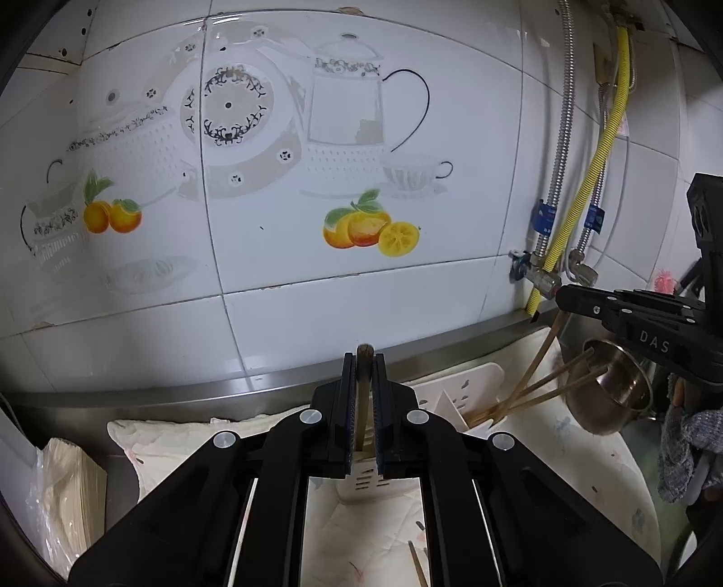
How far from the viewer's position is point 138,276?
19.1 cm

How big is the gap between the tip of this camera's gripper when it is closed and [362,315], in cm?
17.8

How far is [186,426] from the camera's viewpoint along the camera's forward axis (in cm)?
23.7

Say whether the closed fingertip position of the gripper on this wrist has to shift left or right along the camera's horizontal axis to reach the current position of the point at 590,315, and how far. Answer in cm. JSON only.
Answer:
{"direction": "right", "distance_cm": 15.2}

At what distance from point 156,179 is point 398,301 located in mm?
275

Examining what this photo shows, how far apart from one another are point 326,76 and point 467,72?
14.4 centimetres

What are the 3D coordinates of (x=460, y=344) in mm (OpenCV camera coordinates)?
(135, 74, 369)

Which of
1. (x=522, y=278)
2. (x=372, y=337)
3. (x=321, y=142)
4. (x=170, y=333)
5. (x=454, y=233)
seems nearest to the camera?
(x=321, y=142)

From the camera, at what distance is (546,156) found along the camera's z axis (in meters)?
0.286

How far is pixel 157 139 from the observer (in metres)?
0.145

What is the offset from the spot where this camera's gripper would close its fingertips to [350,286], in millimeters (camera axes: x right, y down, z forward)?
(-13, -40, 152)

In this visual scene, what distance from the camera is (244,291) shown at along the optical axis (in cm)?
24.3

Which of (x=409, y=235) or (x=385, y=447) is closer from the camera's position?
(x=385, y=447)

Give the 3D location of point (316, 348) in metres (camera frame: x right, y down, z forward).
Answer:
(-0.054, 0.064, 0.307)

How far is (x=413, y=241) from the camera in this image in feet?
0.925

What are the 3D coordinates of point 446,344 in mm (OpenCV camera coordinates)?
(111, 71, 361)

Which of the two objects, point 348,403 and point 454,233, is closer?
point 348,403

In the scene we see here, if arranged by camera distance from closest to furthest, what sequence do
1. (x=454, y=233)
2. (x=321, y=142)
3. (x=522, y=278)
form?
1. (x=321, y=142)
2. (x=454, y=233)
3. (x=522, y=278)

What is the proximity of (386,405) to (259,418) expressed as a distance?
246 mm

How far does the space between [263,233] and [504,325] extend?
0.370m

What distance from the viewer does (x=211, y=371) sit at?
27.0 cm

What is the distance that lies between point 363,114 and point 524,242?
0.942 feet

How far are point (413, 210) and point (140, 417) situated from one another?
15.35 inches

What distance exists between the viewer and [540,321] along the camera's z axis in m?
0.440

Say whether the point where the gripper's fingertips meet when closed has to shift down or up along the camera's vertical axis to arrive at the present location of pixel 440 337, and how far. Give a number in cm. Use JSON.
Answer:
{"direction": "down", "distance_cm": 2.8}

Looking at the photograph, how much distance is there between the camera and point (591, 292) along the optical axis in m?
0.144

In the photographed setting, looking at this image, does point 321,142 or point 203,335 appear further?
point 203,335
